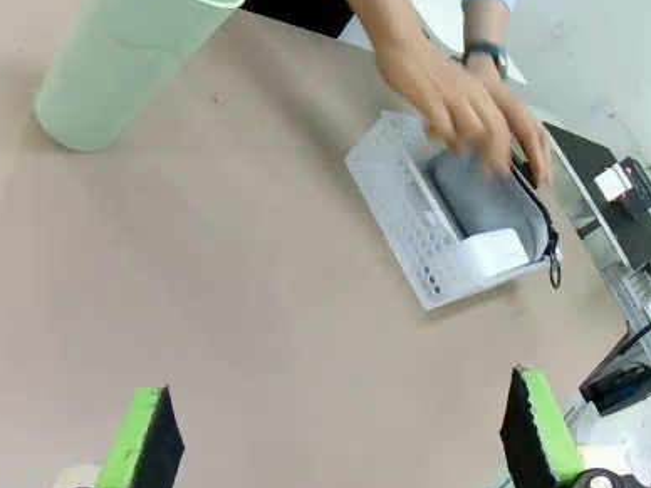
Depth of the surface at [265, 252] from the viewer?
49.9 cm
Need depth of the surface at [572, 12] from the camera.
338.2 cm
the surface at [333, 316] or the surface at [522, 193] nearer to camera
the surface at [333, 316]
